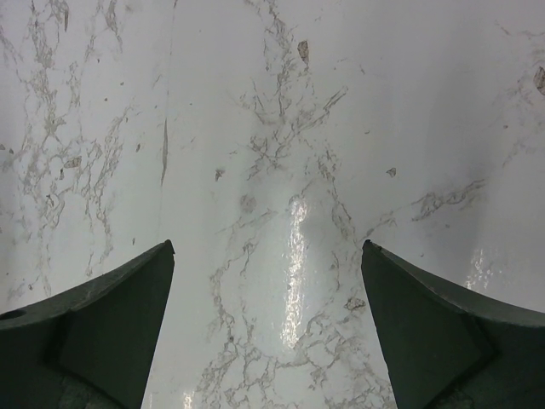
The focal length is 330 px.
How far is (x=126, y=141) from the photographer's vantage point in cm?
28.3

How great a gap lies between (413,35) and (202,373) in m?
0.27

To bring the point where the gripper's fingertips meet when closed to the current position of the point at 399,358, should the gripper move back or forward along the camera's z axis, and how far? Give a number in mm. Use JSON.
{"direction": "back", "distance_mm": 42}

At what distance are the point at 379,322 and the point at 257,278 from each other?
116 mm

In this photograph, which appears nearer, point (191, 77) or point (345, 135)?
point (345, 135)

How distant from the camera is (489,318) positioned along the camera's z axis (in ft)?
0.22

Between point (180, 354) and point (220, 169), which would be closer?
point (220, 169)

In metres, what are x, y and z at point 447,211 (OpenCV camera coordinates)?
(0.096, 0.003, 0.180)

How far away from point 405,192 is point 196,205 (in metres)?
0.15

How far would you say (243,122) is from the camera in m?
0.23

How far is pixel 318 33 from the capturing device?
208 millimetres

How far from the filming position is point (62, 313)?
7.5 cm

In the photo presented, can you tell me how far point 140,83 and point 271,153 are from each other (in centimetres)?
13.6

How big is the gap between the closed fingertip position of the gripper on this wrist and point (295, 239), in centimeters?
7.1

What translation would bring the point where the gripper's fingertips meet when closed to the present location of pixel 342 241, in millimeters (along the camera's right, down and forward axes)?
(46, 1, 56)

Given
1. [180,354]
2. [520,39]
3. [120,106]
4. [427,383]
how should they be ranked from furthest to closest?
1. [120,106]
2. [180,354]
3. [520,39]
4. [427,383]

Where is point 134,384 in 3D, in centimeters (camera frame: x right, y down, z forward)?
(-4.4, 5.8, 10.7)

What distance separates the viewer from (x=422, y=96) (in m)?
0.18

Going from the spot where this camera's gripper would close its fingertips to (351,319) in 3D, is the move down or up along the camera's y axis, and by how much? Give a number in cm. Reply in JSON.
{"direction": "down", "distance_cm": 4.9}

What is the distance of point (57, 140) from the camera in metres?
0.32

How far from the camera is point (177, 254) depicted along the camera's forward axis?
0.856 feet

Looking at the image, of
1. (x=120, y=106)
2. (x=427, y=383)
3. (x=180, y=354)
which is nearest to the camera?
(x=427, y=383)

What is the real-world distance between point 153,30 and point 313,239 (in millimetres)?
211

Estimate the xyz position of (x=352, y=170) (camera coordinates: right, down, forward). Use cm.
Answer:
(5.0, -2.1, 20.1)

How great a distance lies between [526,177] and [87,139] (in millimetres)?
332

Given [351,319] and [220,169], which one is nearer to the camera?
[351,319]

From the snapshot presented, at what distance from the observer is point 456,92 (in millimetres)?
176
